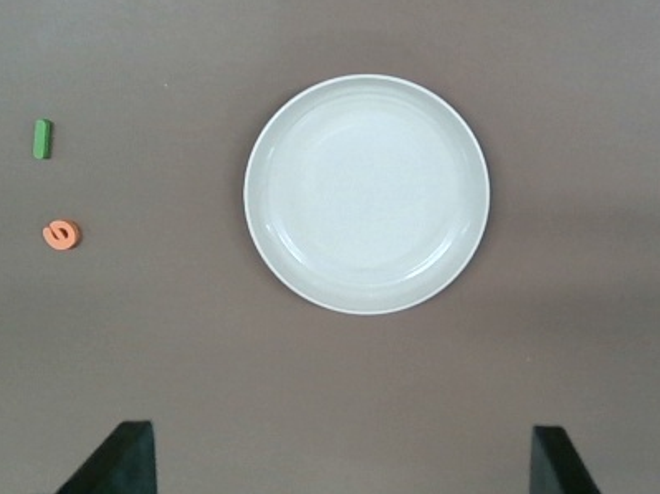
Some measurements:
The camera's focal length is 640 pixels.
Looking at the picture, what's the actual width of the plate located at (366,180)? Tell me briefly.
Around 198 millimeters across.
